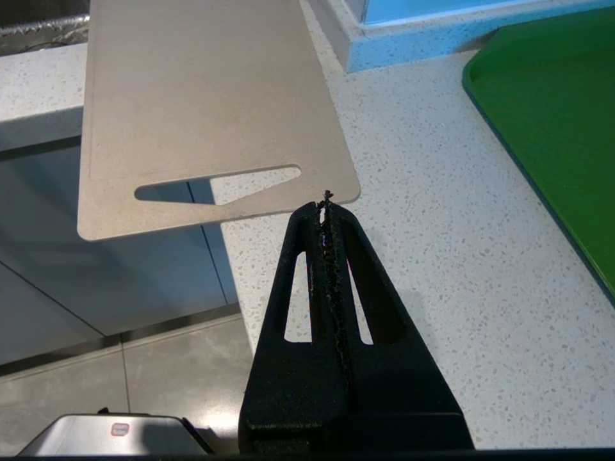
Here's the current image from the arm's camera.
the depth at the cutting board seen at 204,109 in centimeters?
41.4 cm

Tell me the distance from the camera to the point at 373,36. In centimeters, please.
42.8 cm

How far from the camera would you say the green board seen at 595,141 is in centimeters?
43.3 cm

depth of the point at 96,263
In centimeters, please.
70.6 cm

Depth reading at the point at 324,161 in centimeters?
39.4 cm

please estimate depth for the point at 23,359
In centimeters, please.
102.9 cm

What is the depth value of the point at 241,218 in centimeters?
35.8 cm

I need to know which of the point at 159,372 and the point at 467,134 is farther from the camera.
the point at 159,372

